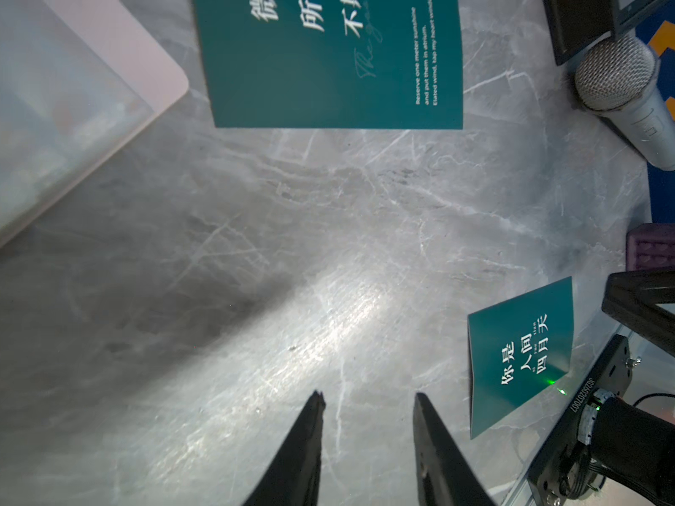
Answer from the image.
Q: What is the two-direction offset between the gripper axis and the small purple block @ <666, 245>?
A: 313 millimetres to the right, 44 millimetres down
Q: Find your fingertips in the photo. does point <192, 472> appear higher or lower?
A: lower
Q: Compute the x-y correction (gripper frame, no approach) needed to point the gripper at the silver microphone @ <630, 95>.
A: 197 millimetres to the right, 88 millimetres up
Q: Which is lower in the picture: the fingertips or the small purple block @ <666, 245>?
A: the fingertips
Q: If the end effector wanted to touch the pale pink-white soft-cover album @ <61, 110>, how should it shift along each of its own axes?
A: 97 millimetres to the left, 84 millimetres up, 36 millimetres forward
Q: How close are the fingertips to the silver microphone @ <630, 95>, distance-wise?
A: 279 millimetres
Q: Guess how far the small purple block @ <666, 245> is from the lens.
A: 298 millimetres
